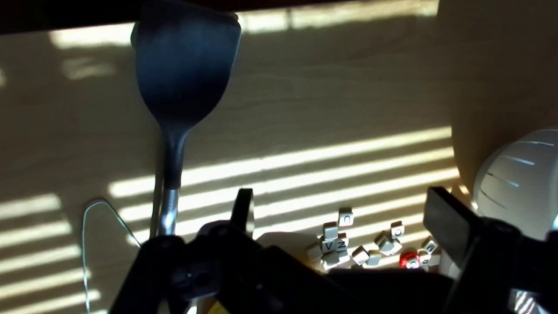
Q: Okay, pixel (x=247, y=227) versus pixel (x=341, y=177): which one's closer to the camera? Answer in a sentence.
A: For pixel (x=247, y=227) versus pixel (x=341, y=177), closer to the camera is pixel (x=247, y=227).
Q: What distance is pixel (x=375, y=105) from the camera at? Tell me briefly.
A: The depth of pixel (x=375, y=105) is 15.2 in.
Q: Report the point-to-point distance between pixel (x=355, y=110) and pixel (x=22, y=270). Answer in a sentence.
A: A straight line from pixel (x=355, y=110) to pixel (x=22, y=270) would be 16.1 in long.
Q: What is the distance between the camera and pixel (x=393, y=272)? Tell me briefly.
A: Pixel (x=393, y=272) lies at roughly 3.8 in from the camera.
Q: How far apart, point to point, are pixel (x=341, y=177) and pixel (x=247, y=227)? Tell me briefly.
A: The distance separating pixel (x=341, y=177) and pixel (x=247, y=227) is roughly 11.4 in.
Q: Roughly how far is pixel (x=393, y=272) from pixel (x=96, y=220) in the actual scene? Answer in a sentence.
A: Taking depth into account, pixel (x=393, y=272) and pixel (x=96, y=220) are 13.5 in apart.
Q: how far away is pixel (x=355, y=110) from the camera in this shot
Tell me briefly.
A: The camera depth at pixel (x=355, y=110) is 15.0 in.
